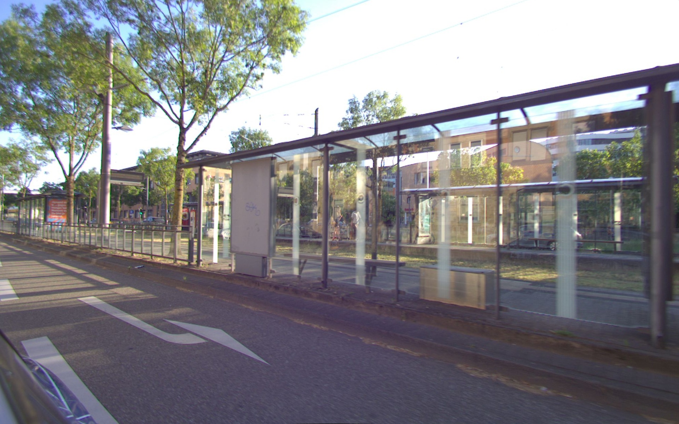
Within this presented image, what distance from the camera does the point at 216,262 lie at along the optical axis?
30.5ft

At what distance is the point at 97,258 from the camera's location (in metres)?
11.5

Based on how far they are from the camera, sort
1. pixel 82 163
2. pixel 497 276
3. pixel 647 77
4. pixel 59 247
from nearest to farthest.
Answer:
pixel 647 77, pixel 497 276, pixel 59 247, pixel 82 163

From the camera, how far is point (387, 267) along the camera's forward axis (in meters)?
10.9

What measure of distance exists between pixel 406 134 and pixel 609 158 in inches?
906

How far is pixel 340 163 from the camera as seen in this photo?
307 inches

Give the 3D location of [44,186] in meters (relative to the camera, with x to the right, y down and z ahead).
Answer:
(-55.60, -4.49, 67.67)

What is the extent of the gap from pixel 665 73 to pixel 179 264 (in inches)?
364

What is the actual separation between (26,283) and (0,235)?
26.4 metres

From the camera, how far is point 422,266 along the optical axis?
36.2 feet

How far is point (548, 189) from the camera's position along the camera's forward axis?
14245 millimetres

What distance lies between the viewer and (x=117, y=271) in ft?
32.1

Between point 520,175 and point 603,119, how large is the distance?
35.9 m

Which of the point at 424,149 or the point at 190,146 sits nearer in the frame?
the point at 424,149

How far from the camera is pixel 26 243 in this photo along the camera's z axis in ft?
62.4

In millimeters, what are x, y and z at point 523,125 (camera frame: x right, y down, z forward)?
(2785, -1217, 5195)

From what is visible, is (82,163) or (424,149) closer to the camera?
(424,149)

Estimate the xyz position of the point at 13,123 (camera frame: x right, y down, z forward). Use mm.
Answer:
(-15258, -4046, 16804)

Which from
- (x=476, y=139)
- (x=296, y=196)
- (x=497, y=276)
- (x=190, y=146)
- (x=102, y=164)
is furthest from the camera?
(x=102, y=164)

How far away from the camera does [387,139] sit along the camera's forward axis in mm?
6816

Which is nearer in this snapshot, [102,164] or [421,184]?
[102,164]

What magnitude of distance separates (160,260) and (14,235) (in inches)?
920

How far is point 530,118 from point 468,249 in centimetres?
925
